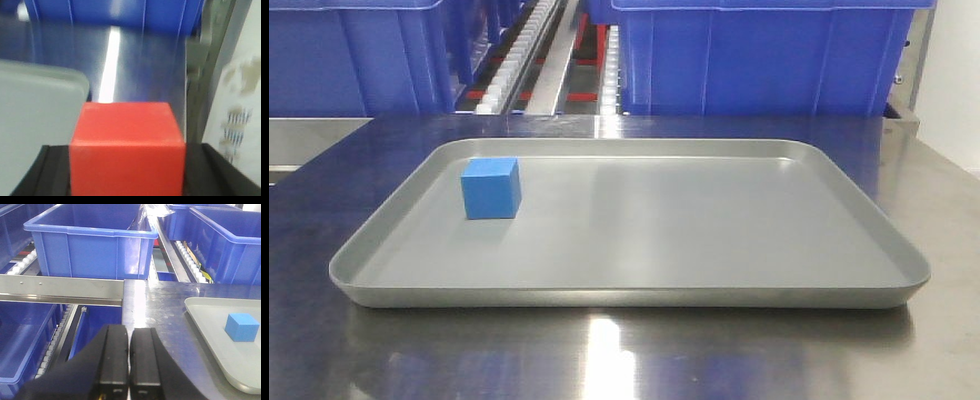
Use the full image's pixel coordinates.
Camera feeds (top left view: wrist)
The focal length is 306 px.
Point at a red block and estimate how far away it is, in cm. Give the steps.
Position in the image: (126, 185)
Edge pixels: (70, 170), (183, 170)
Span in the image = 183 − 70 = 113 px
Actual span ≈ 3.1 cm
Distance from the camera = focal length × actual span / span in the image = 306 × 3.1 / 113 = 8.4 cm
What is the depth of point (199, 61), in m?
0.59
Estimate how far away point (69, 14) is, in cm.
56.1
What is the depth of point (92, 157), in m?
0.08
